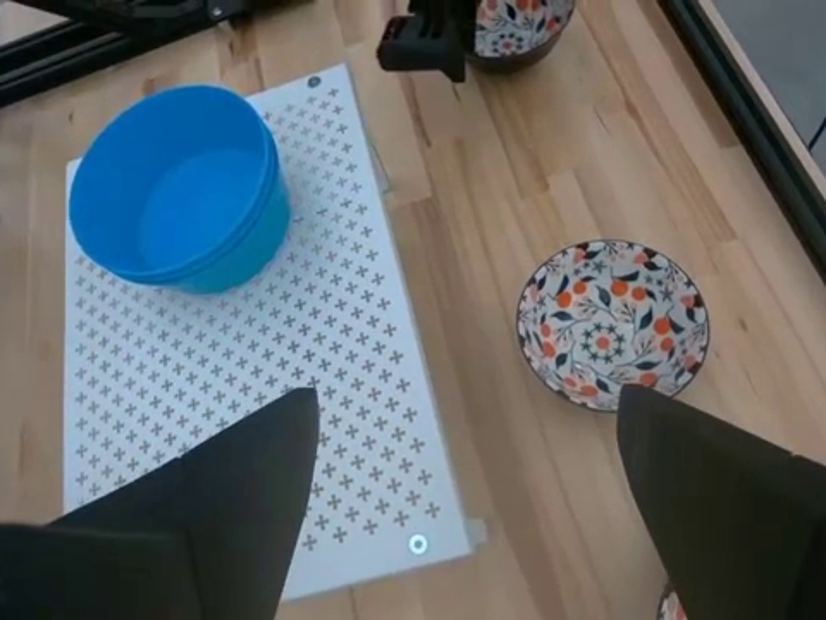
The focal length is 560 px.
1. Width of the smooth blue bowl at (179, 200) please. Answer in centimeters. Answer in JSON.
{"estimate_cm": 12.2}
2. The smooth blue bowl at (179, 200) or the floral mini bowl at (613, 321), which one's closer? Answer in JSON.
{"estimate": "smooth blue bowl"}
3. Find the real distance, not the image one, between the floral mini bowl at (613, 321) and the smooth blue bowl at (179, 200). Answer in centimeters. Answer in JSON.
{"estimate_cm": 31.0}
